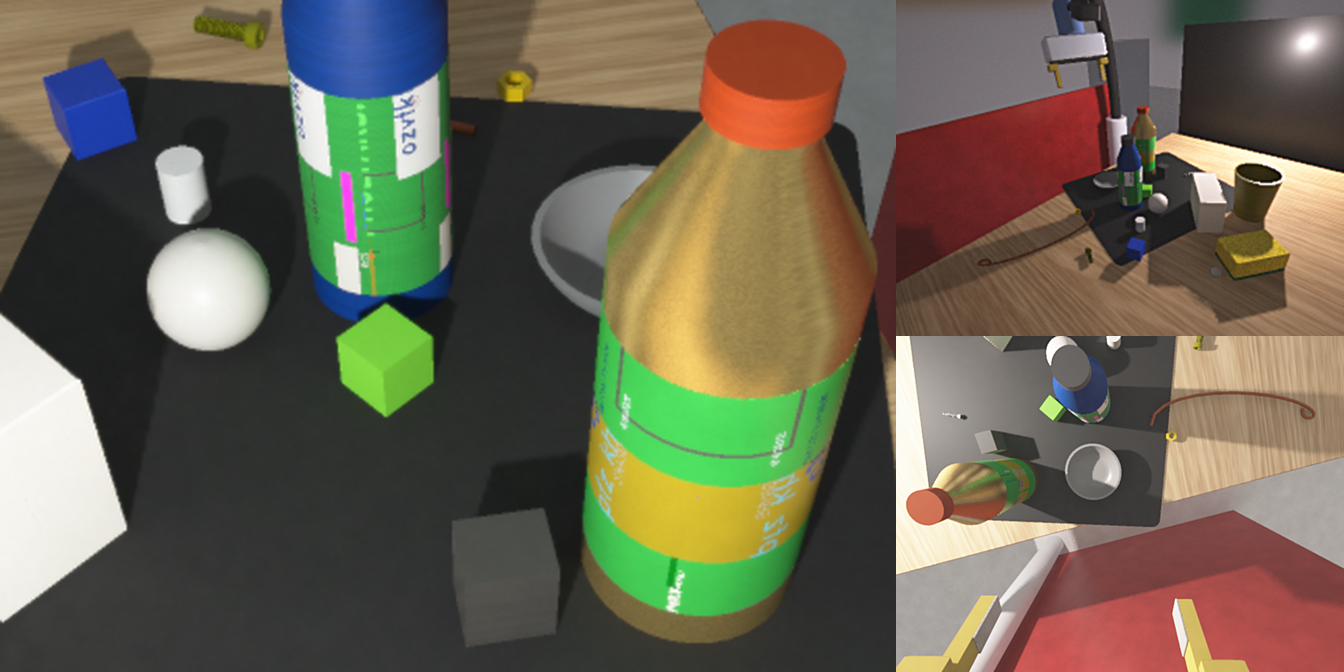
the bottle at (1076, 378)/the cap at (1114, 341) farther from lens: cap
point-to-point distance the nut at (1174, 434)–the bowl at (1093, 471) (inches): 5.2
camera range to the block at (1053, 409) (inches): 13.1
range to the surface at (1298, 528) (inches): 49.2
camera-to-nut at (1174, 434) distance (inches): 14.0
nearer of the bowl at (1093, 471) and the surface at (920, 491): surface at (920, 491)
